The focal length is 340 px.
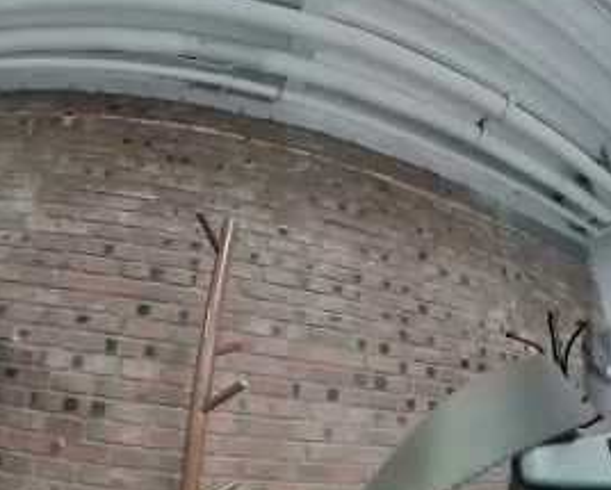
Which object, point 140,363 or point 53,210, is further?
point 53,210

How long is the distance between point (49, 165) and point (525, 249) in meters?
2.10

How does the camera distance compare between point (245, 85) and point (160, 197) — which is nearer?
point (160, 197)

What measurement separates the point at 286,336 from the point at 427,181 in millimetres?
1058

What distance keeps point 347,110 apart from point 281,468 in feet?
4.40

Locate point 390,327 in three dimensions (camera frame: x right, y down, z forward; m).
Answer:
(0.292, 0.268, 1.127)

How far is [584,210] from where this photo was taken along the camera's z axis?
170.9 cm

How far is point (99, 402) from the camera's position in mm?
760

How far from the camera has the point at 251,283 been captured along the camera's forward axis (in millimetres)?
1071

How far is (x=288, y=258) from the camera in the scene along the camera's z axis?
1.16 m

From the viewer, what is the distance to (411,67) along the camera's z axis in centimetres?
124.5

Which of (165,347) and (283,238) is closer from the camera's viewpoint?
(165,347)

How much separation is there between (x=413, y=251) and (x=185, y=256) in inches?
33.12

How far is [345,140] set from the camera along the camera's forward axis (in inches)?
62.76

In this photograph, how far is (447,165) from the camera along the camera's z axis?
1.69 m

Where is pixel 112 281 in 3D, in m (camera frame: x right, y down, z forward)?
(-0.565, 0.078, 0.957)

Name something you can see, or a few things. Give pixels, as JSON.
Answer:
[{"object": "strap", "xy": [473, 452]}]

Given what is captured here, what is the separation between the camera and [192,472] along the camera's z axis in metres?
0.46
